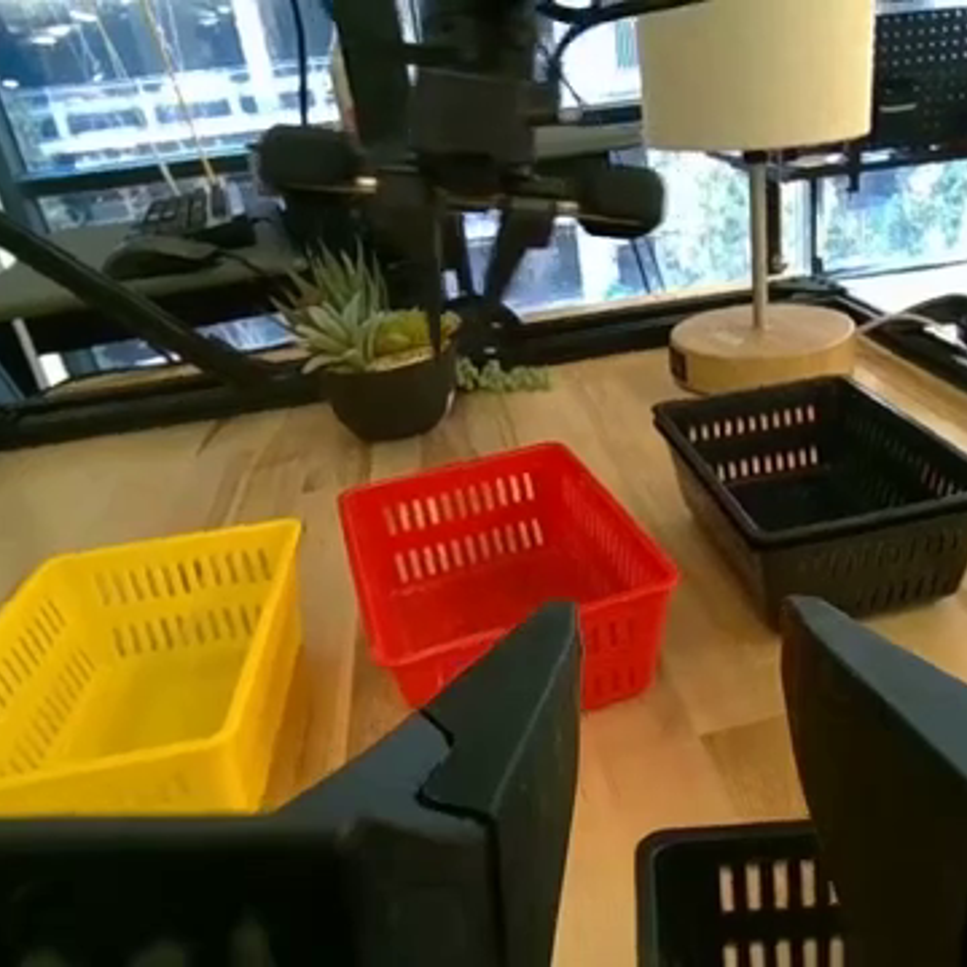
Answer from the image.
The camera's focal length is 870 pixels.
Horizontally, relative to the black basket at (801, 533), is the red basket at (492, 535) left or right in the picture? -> left
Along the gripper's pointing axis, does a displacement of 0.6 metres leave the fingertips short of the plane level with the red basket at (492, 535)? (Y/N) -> N
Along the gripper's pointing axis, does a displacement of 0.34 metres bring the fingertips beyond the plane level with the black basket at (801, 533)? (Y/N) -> Y
